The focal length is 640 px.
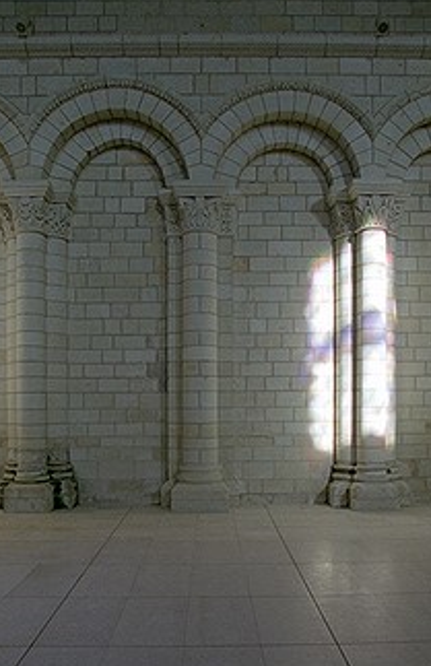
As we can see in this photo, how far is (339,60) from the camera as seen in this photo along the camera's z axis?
8029 mm

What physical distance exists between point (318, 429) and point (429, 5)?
546cm

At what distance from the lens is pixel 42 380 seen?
7.65m

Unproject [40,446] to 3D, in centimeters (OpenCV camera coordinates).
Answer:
(-210, 137, 751)

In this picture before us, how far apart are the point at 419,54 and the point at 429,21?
55 centimetres

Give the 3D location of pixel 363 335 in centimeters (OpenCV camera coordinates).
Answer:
(176, 4, 759)

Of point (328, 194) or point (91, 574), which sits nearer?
point (91, 574)

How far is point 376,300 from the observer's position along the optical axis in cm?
764

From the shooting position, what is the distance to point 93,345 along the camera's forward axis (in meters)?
7.93

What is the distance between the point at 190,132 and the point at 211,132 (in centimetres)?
25

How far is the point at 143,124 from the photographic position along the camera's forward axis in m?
8.10

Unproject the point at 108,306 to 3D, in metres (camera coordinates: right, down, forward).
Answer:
(-1.34, -0.32, 7.98)

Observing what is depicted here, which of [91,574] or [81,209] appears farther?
[81,209]

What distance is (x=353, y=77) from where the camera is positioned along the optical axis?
26.3ft

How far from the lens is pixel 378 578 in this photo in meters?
4.42

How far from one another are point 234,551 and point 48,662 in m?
2.49

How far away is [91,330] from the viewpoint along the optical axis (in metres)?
7.95

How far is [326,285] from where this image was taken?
8059 millimetres

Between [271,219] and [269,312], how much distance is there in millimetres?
1174

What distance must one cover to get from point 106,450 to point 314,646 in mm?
4978

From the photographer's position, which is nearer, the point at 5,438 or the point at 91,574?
the point at 91,574
